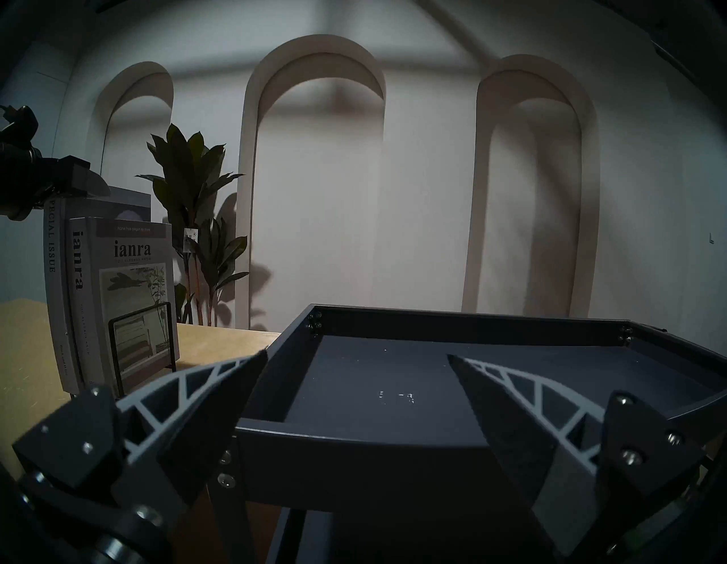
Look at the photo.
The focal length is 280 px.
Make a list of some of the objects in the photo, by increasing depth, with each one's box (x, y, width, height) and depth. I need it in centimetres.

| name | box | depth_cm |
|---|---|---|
| dark gray metal cart | [209, 305, 518, 258] | 25.6 |
| gray book | [66, 217, 113, 180] | 30.0 |
| green potted plant | [137, 124, 106, 201] | 126.7 |
| green potted plant | [191, 218, 58, 108] | 148.6 |

